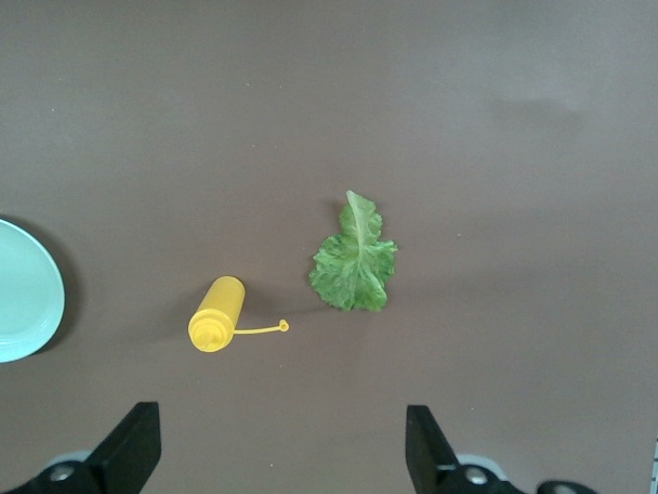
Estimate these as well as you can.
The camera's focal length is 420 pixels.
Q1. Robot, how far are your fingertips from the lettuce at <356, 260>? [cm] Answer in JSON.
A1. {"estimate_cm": 41.1}

